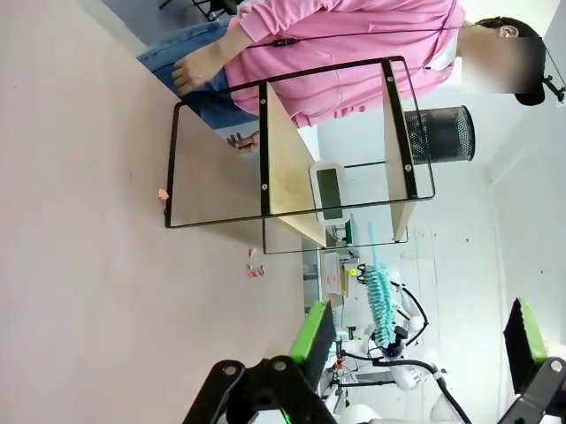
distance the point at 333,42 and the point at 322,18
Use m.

0.059

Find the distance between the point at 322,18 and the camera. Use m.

0.584

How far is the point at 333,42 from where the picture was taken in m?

0.612

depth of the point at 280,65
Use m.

0.653

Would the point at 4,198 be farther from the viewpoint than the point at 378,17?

no

